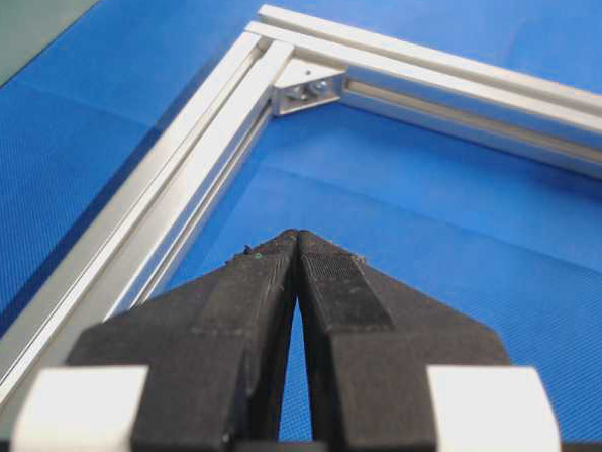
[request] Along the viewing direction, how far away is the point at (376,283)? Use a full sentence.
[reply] Measured from the camera, the point at (376,283) is 10.1 centimeters away.
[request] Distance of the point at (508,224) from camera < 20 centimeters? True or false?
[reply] False
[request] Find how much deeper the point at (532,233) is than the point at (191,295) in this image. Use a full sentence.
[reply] In this image, the point at (532,233) is behind the point at (191,295) by roughly 20.5 centimeters.
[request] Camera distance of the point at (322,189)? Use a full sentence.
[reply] The estimated depth of the point at (322,189) from the camera is 30.4 centimeters.
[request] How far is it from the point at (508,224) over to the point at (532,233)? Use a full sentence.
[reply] The segment joining the point at (508,224) and the point at (532,233) has a length of 1.1 centimeters.
